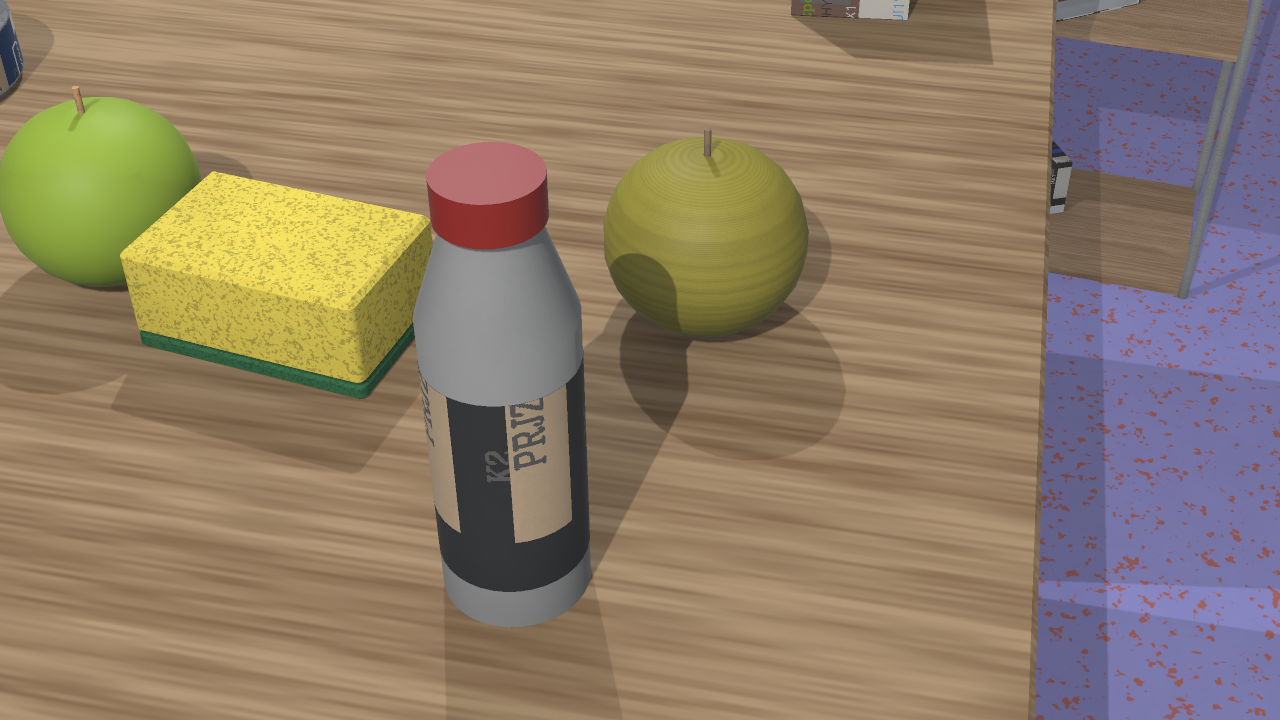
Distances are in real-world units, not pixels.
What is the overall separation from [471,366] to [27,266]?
0.942ft

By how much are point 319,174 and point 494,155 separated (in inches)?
11.14

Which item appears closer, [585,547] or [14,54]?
[585,547]

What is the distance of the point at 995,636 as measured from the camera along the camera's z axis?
45.7cm

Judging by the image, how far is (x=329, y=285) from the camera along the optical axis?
52.7 centimetres

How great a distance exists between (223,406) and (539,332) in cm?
18.5

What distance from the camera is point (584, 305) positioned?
58.6 centimetres

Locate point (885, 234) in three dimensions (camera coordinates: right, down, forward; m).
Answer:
(0.097, -0.050, 0.623)

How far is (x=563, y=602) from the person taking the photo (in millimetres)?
462

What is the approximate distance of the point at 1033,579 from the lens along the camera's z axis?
1.558ft

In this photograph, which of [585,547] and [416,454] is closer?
[585,547]

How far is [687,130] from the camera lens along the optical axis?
2.258 ft

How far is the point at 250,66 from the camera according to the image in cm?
73.8

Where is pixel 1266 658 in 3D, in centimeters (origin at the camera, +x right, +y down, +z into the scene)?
(56.8, 27.1, 142.3)

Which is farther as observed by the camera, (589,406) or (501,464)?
(589,406)

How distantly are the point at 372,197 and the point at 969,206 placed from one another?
24.4 centimetres

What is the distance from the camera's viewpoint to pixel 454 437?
42.0 cm

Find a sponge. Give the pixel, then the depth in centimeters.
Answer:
(280, 282), 52.8 centimeters
